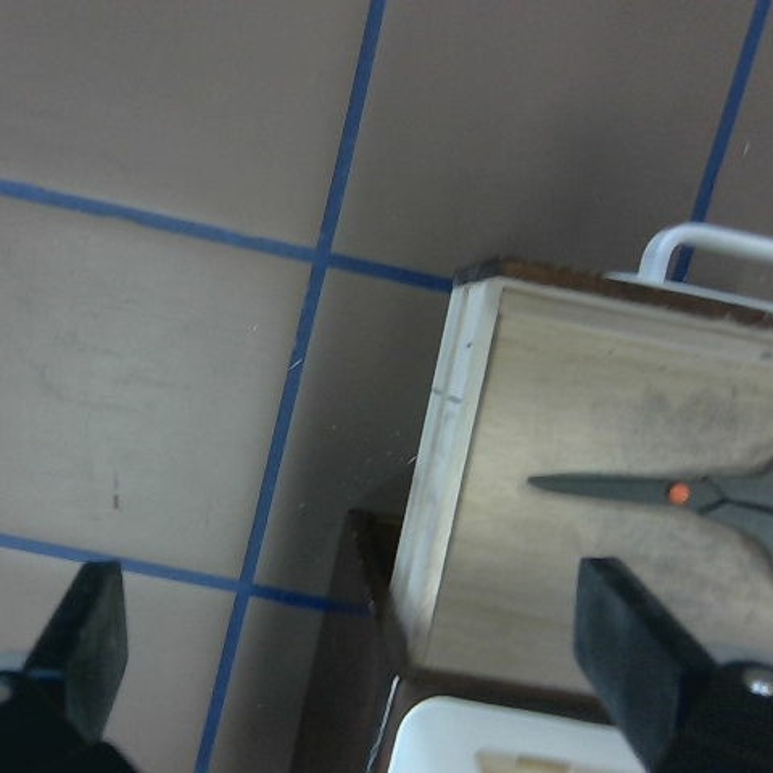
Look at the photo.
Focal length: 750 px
How much lateral travel brings the tool tip in line with the handle seen at column 722, row 240? In centimetres, please. No need to be exact.
right by 19 centimeters

How far must the jaws travel forward to reach the level of the handle seen at column 722, row 240? In centimetres, please. No need to be exact.
22 centimeters

by how far is the handle seen at column 722, row 240 above or below the gripper axis in the wrist cam image
In centimetres, please. No need to be exact.
up by 6 centimeters

